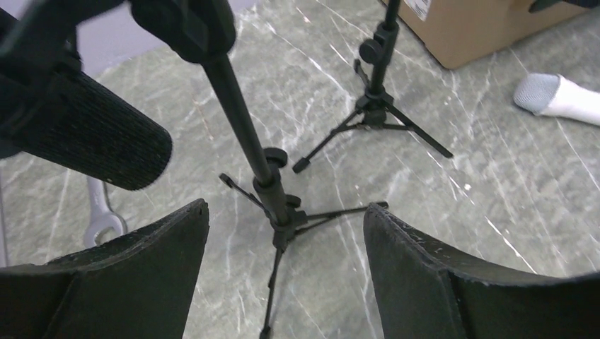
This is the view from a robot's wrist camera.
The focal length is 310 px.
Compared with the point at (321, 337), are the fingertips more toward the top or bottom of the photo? top
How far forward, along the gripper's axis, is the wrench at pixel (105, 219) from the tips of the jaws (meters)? about 0.104 m
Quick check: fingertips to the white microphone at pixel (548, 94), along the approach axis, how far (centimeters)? about 21.5 cm
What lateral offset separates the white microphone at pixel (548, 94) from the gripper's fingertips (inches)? 11.7 in to the right
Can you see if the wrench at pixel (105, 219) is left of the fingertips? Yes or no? yes
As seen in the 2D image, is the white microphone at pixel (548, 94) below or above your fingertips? above
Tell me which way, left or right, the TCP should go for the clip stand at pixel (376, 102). right
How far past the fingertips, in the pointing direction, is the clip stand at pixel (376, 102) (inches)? about 7.4 in
